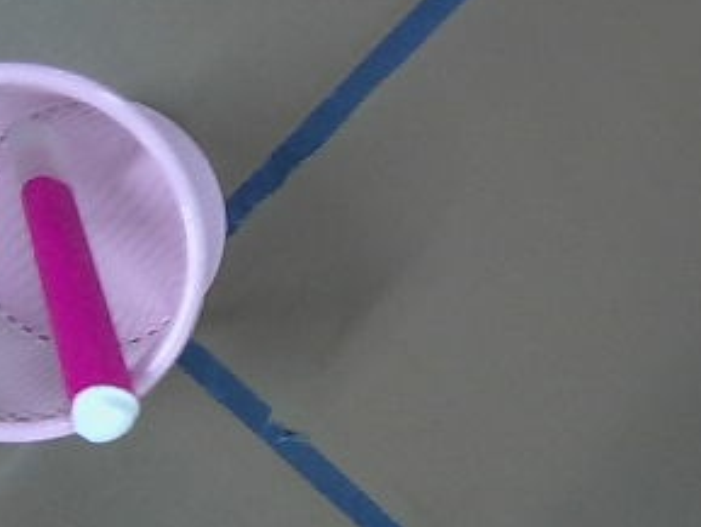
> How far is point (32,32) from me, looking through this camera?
About 36 cm.
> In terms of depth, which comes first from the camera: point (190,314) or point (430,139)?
Point (190,314).
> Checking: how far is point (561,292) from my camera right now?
About 38 cm.
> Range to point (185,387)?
About 38 cm.
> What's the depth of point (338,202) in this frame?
About 37 cm.
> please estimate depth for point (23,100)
About 33 cm.
